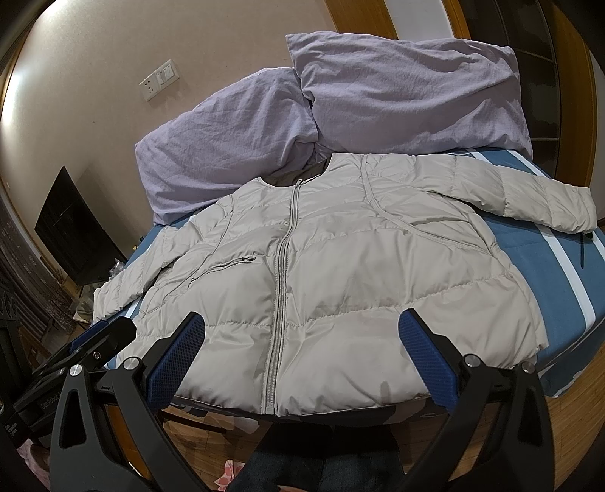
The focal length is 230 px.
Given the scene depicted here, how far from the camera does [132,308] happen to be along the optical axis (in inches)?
15.85

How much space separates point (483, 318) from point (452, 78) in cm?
55.0

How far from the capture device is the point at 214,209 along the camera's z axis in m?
0.54

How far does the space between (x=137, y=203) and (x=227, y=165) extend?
0.69 metres

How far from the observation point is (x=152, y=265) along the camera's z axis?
0.42 meters

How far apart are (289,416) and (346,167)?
1.555 ft

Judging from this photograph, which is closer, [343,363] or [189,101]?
[343,363]

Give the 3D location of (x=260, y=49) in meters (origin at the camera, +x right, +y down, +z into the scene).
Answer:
(-0.118, -0.558, 0.476)

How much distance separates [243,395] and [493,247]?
304 millimetres

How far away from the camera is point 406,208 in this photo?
0.30 m

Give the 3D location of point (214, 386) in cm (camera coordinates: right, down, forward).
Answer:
(-8.1, 13.1, 17.7)

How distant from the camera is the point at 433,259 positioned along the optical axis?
215 millimetres

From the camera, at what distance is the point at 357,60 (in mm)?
390

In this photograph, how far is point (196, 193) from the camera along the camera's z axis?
0.62m

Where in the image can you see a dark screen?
(72, 231)

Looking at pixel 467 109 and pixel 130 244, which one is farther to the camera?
pixel 130 244

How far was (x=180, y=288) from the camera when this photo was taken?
0.33 metres

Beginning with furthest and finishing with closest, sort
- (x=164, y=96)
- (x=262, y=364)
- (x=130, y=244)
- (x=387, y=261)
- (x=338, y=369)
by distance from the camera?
(x=130, y=244) → (x=164, y=96) → (x=387, y=261) → (x=262, y=364) → (x=338, y=369)
